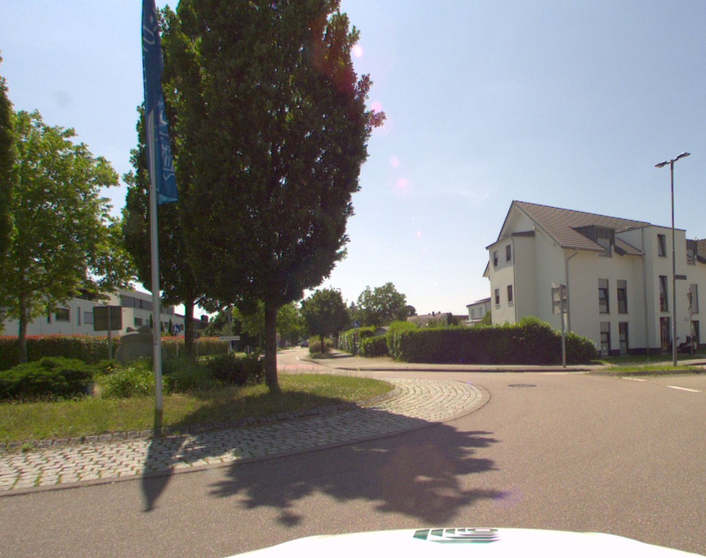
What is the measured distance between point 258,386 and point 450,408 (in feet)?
14.0

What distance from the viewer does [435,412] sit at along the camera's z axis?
928 cm

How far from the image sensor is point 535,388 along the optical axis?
12.8 m

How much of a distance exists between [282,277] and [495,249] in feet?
99.0

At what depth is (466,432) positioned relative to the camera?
7.22 m

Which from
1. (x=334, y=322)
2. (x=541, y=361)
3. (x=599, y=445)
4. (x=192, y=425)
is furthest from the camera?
(x=334, y=322)

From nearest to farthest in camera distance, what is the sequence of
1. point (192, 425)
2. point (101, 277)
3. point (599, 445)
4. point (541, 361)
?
point (599, 445)
point (192, 425)
point (541, 361)
point (101, 277)

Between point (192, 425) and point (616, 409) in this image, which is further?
point (616, 409)

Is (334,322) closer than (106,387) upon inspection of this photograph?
No

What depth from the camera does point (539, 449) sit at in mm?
5922

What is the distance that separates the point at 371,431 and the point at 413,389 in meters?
5.83

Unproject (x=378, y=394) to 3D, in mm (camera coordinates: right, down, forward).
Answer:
(635, 2523, 11416)

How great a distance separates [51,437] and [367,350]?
3365 centimetres

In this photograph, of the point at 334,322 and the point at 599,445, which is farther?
the point at 334,322

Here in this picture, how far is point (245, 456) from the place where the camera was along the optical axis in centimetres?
642

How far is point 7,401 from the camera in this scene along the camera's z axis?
11.2 m

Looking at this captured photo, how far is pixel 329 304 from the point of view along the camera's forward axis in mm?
45711

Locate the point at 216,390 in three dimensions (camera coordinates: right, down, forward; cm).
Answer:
(-276, 238, 1162)

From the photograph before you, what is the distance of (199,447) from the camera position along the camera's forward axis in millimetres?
7000

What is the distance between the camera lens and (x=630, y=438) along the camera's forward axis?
6320 mm

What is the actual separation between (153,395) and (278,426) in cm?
377

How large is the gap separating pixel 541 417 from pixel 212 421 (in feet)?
17.6

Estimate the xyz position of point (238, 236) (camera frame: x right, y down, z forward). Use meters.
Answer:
(-2.00, -0.75, 10.45)
